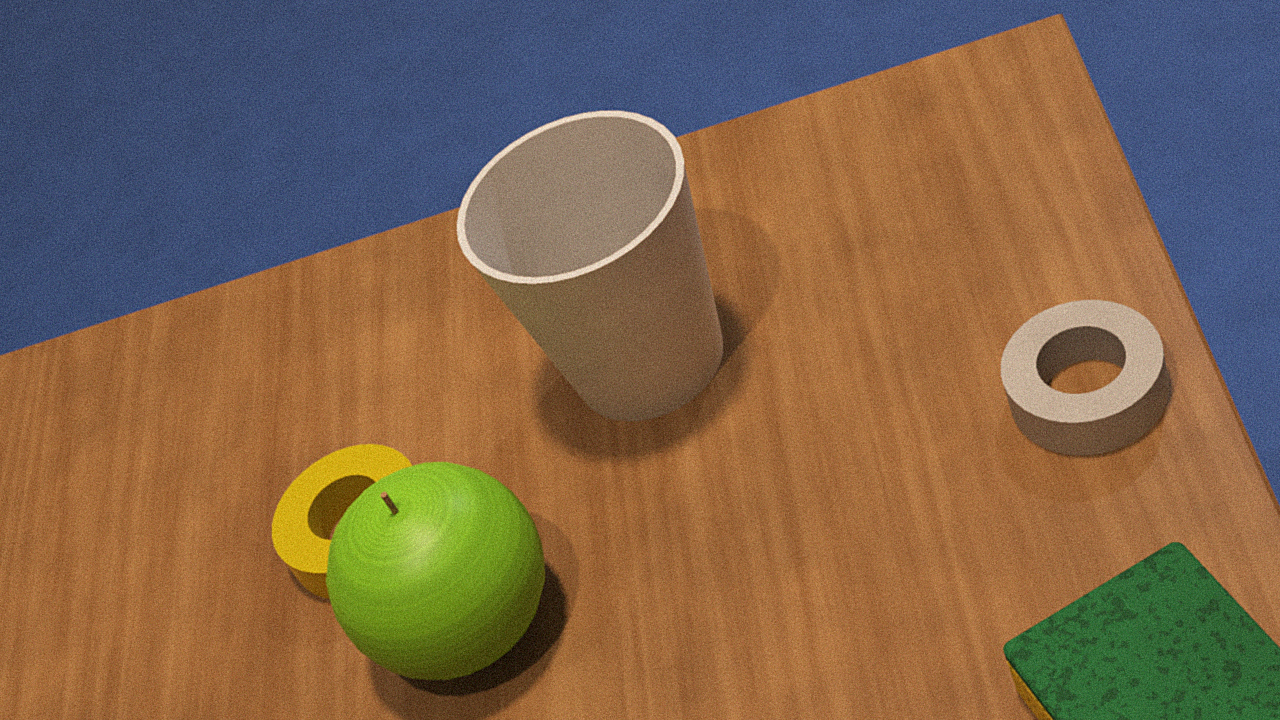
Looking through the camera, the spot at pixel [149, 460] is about 81.9 centimeters away.
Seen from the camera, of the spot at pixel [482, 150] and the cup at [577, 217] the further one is the spot at pixel [482, 150].
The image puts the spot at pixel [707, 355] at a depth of 73.2 centimeters.
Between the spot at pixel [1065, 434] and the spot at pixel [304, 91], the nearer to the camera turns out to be the spot at pixel [1065, 434].
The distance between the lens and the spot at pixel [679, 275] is 69.0 centimeters.
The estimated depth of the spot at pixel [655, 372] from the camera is 71.6 centimeters.
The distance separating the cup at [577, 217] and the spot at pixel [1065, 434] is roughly 21.7 centimeters.
